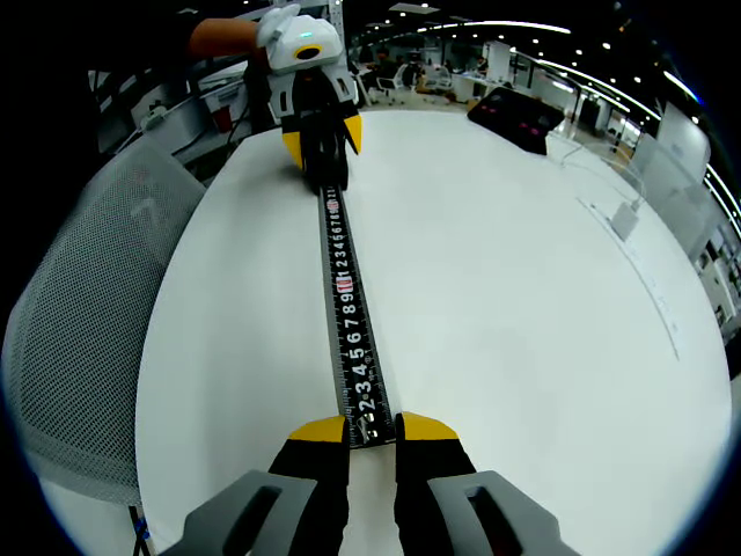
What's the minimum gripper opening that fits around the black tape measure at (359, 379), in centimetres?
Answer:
2.6 centimetres wide.
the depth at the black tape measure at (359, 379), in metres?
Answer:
0.127 metres or so.
